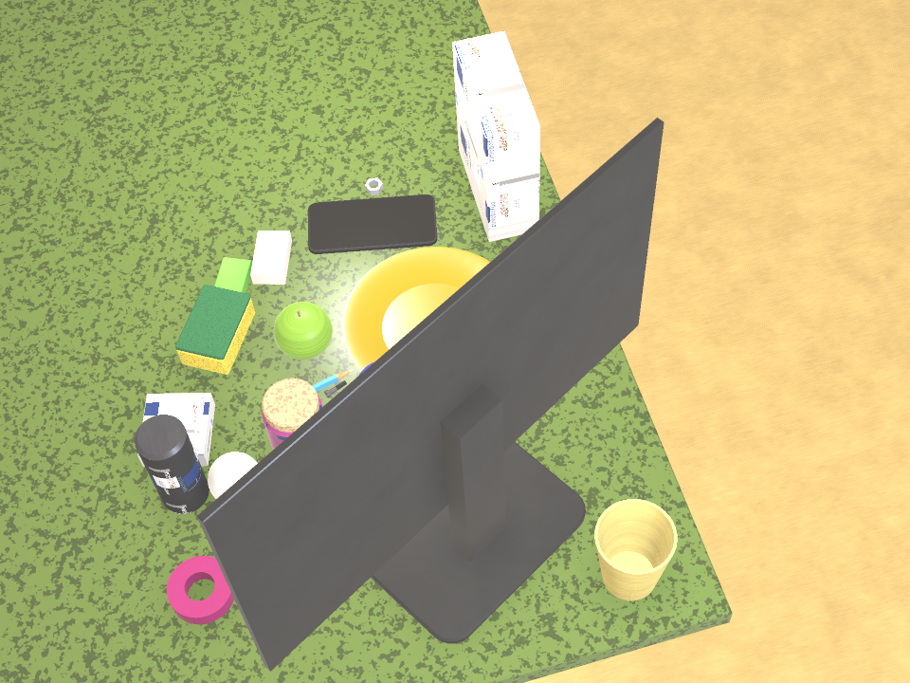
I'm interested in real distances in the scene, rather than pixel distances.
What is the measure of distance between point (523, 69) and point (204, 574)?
66.76 inches

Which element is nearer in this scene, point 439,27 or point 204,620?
point 204,620

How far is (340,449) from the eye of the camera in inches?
44.74

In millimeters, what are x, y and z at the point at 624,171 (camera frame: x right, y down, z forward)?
(148, -149, 1227)

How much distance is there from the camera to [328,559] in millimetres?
1254

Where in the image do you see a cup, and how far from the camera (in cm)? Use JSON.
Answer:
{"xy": [634, 546], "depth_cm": 146.7}

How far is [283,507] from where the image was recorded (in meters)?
1.12

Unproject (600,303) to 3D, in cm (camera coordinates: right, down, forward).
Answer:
(14.3, -3.8, 137.7)

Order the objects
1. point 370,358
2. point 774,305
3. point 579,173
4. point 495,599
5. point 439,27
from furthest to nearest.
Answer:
point 579,173 → point 774,305 → point 439,27 → point 370,358 → point 495,599

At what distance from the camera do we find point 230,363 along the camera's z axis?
1616 mm

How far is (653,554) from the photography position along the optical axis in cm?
145.3

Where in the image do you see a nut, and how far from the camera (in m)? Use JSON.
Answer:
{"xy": [373, 183], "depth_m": 1.757}

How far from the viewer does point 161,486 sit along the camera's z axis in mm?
1467

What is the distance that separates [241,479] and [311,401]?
0.40 meters

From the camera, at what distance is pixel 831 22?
2.94m

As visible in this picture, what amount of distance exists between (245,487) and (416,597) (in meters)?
0.44

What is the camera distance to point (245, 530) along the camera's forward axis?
3.599ft

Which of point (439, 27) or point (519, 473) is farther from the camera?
point (439, 27)
